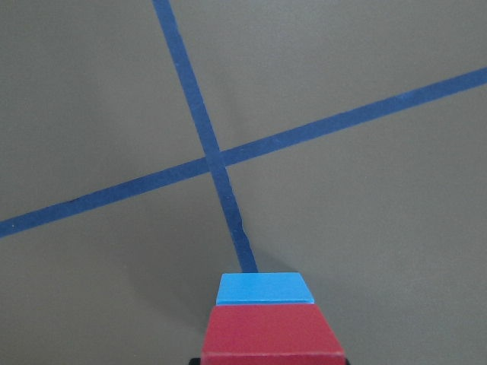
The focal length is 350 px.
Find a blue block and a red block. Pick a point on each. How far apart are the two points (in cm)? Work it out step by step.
Blue block: pixel (259, 288), depth ~ 19.6 cm
Red block: pixel (281, 334), depth ~ 14.6 cm
Offset in the image plane ~ 0.8 cm
Depth offset = 19.6 - 14.6 = 5.0 cm
Straight-line distance = sqrt(offset in the image plane**2 + depth offset**2) = sqrt(0.8**2 + 5.0**2) = 5.1 cm
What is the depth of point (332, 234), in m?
0.225
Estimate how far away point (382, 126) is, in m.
0.223
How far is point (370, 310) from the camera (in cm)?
22.7
